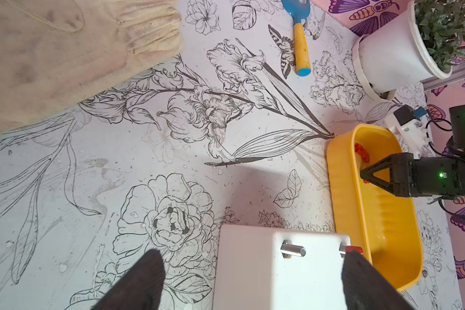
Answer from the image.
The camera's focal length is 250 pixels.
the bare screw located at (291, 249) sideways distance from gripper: Right 3.2 centimetres.
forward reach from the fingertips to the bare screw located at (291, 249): 8.4 centimetres.
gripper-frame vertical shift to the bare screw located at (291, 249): Down 10.0 centimetres.
